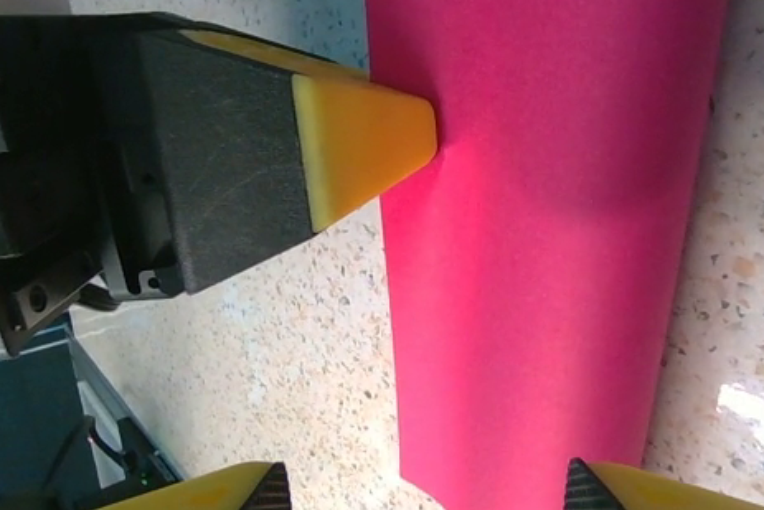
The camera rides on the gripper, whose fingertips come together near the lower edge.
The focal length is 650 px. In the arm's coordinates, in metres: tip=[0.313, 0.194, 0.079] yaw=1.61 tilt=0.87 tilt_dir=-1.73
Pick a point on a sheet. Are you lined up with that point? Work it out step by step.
Sheet: pixel (548, 147)
Going straight down, the gripper lands at: (672, 349)
Gap right in the image: about -0.024 m
Gap up in the image: about 0.041 m
Image right, in the arm's axes = (cos(yaw), sin(yaw)) = (cos(1.61), sin(1.61)) = (-0.039, 0.999)
Image up, in the arm's axes = (-sin(yaw), cos(yaw)) = (-0.999, -0.039)
Move = gap right * image right + gap up * image up = -0.024 * (-0.039, 0.999) + 0.041 * (-0.999, -0.039) = (-0.040, -0.026) m
Target = tip + move = (0.313, 0.194) + (-0.040, -0.026) = (0.273, 0.168) m
Length of the move = sqrt((-0.040)^2 + (-0.026)^2) = 0.048 m
Lined up (within 0.02 m)? 0.048 >= 0.02, so no
